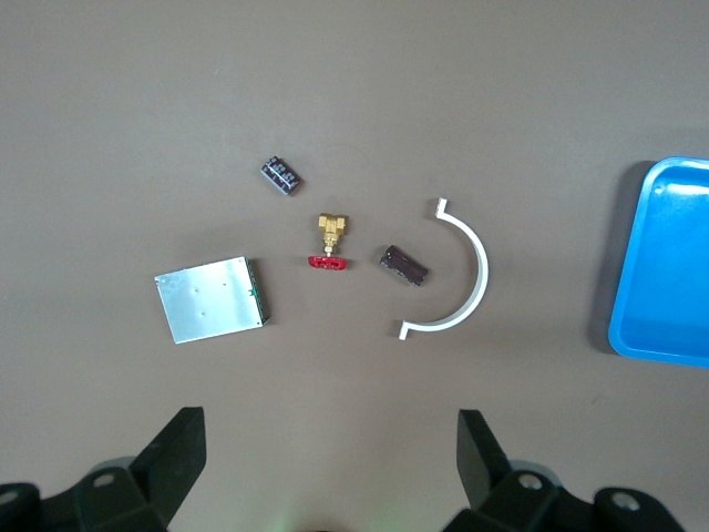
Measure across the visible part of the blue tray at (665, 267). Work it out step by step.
Physical span ≈ 26.0 cm
Opposite edges: (658, 162), (658, 361)
Span in the image = 361 - 162 = 199 px
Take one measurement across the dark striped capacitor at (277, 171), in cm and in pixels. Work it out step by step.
Physical span ≈ 5.0 cm
Opposite edges: (267, 161), (294, 189)
Span in the image = sqrt((294 - 267)^2 + (189 - 161)^2) = 39 px
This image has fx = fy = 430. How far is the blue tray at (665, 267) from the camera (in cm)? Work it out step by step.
Depth = focal length * physical span / span in the image = 430 * 26.0 / 199 = 56.2 cm
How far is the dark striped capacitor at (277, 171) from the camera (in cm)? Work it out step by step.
Depth = focal length * physical span / span in the image = 430 * 5.0 / 39 = 55.1 cm
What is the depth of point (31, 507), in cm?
9.8
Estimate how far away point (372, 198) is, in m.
0.58
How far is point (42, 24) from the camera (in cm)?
56.7
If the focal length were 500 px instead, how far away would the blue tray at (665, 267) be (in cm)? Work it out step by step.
Depth = focal length * physical span / span in the image = 500 * 26.0 / 199 = 65.3 cm
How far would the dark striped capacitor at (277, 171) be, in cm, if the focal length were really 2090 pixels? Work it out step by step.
Depth = focal length * physical span / span in the image = 2090 * 5.0 / 39 = 267.9 cm
